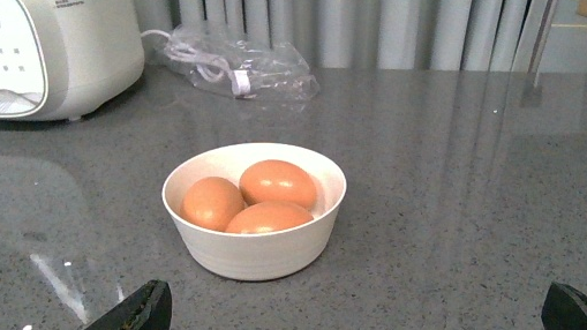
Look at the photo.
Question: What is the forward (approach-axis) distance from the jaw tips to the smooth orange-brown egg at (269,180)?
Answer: 0.207 meters.

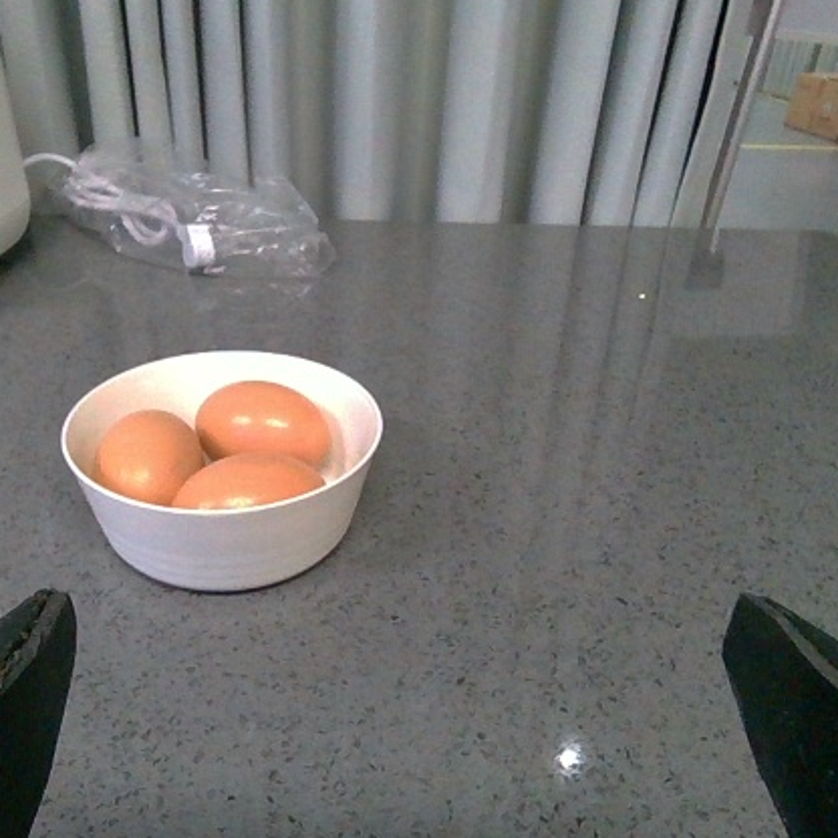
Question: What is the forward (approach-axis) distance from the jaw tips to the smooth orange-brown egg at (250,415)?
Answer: 0.207 meters.

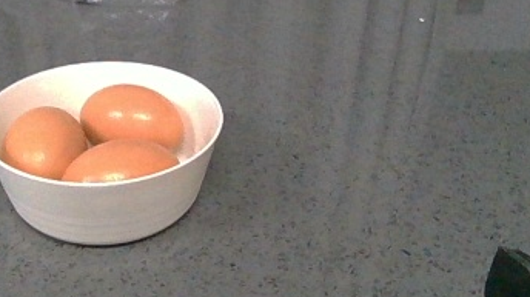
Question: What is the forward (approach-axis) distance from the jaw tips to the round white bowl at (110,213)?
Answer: 0.135 meters.

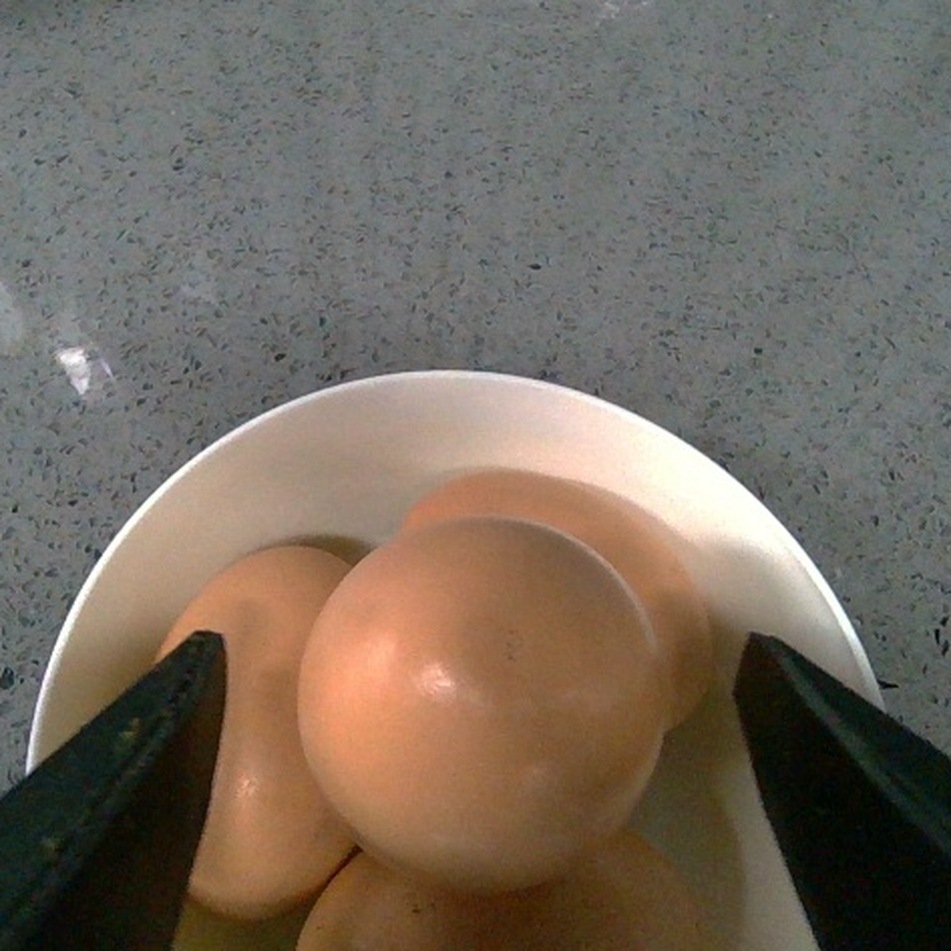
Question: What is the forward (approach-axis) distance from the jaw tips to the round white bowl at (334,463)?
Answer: 0.044 meters.

